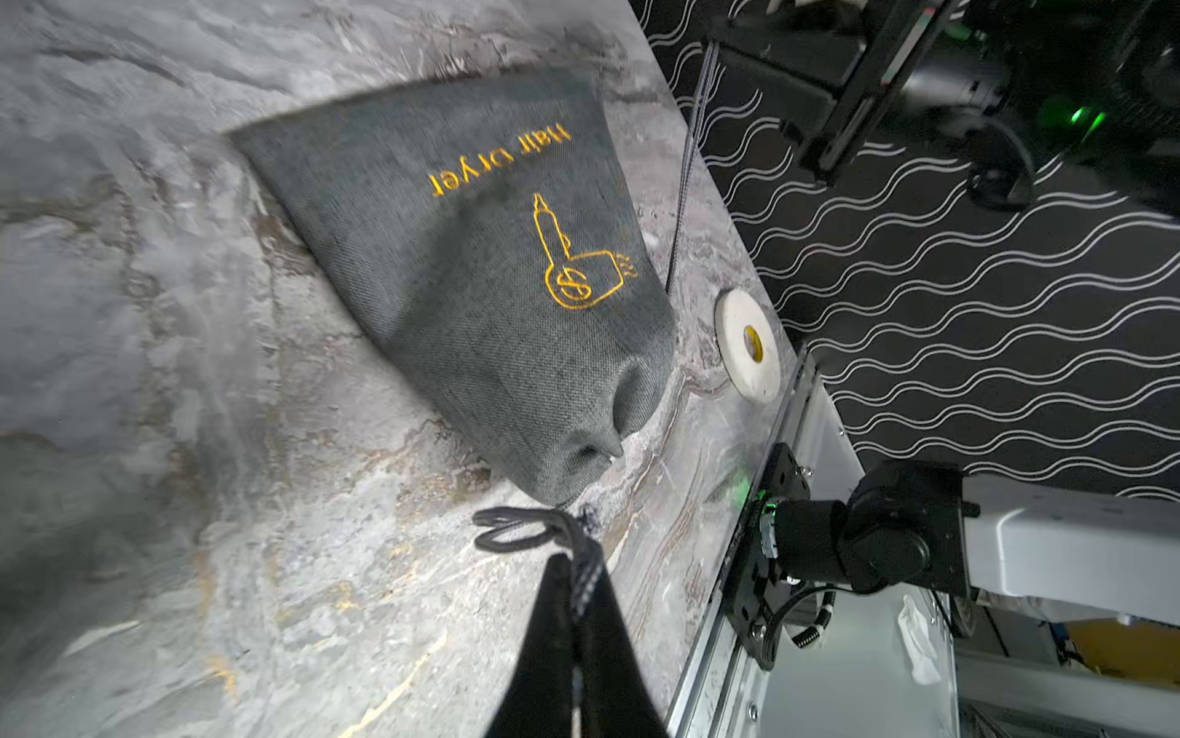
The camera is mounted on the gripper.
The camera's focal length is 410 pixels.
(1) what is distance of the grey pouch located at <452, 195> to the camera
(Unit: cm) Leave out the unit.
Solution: 21.7
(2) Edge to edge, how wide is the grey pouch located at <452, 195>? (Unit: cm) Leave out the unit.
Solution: 17.5
